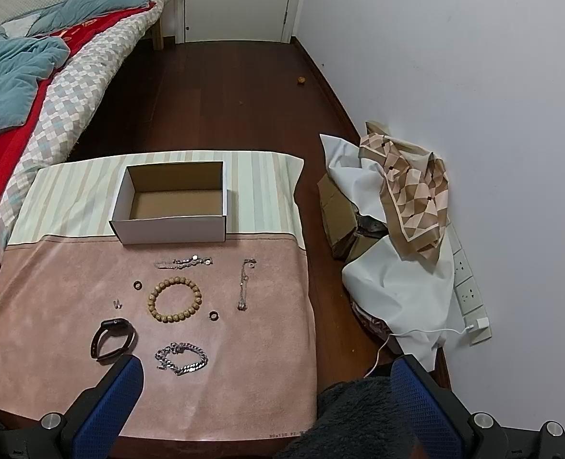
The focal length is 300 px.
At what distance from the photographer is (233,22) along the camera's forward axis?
6.342 ft

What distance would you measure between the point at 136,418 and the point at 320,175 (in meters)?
1.123

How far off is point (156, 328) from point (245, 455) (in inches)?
8.69

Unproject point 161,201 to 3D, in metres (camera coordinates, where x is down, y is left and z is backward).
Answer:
(-0.055, 0.217, -0.504)

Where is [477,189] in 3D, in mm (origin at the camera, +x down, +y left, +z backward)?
(-129, -535, -685)

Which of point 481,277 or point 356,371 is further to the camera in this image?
point 356,371

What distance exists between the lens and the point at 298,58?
1985mm

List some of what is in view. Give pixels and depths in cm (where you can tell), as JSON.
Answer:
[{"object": "wooden bead bracelet", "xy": [174, 301]}, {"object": "pink cloth", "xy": [78, 330], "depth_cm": 35.1}, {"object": "silver chain bracelet", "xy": [182, 359]}, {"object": "black smart band", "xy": [112, 338]}, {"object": "thin silver chain", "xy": [183, 261]}, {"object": "power strip", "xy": [469, 292], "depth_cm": 71.5}]

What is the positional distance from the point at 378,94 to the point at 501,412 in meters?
1.225

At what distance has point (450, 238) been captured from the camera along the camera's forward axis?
0.792 meters

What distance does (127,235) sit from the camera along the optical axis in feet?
1.401

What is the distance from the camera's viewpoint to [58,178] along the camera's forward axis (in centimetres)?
50.5

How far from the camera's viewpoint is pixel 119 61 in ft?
3.116

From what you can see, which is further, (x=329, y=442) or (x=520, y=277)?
(x=520, y=277)

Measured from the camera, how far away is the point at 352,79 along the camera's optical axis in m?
1.344

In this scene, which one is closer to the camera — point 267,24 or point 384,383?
point 384,383

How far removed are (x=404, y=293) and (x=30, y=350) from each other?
2.897ft

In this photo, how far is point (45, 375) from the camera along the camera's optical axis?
0.297 meters
